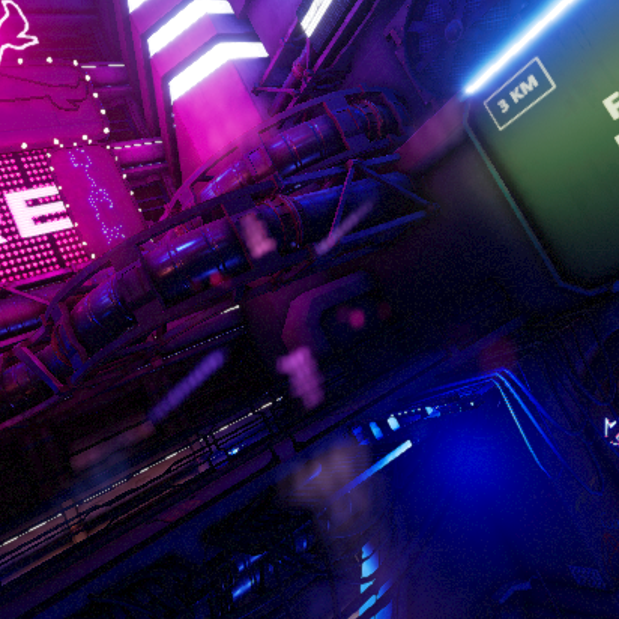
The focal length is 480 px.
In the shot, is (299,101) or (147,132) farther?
(147,132)

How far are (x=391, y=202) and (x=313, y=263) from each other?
3.12 meters

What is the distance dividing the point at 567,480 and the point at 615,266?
7.45 m

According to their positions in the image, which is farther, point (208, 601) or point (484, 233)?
point (484, 233)

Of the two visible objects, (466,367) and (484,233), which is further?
(484,233)

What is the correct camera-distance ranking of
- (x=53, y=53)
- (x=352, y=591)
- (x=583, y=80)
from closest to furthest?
(x=583, y=80) → (x=352, y=591) → (x=53, y=53)

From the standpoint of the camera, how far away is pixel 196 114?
21196 mm

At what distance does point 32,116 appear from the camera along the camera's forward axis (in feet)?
65.3

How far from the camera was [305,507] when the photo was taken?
6.23m

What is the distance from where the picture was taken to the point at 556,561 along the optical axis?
51.7 feet

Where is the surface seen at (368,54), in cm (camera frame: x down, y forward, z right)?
(-974, 1827, 221)

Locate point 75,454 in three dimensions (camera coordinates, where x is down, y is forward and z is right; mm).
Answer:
(5676, 18451, -9225)

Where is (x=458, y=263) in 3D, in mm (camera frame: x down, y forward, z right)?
(-1403, 14775, 4436)

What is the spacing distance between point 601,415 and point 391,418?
469 inches

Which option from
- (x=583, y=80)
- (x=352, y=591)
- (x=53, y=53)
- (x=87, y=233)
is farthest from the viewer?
(x=53, y=53)

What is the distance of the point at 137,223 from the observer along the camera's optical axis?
20.7 m

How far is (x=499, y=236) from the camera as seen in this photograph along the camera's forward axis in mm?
13507

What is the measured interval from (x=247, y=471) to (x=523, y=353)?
623cm

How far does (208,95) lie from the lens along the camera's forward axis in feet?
68.9

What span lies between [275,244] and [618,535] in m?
13.7

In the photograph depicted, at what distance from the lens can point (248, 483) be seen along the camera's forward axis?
8.39 metres

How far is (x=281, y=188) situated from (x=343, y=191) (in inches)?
68.7

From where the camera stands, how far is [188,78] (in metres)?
21.8
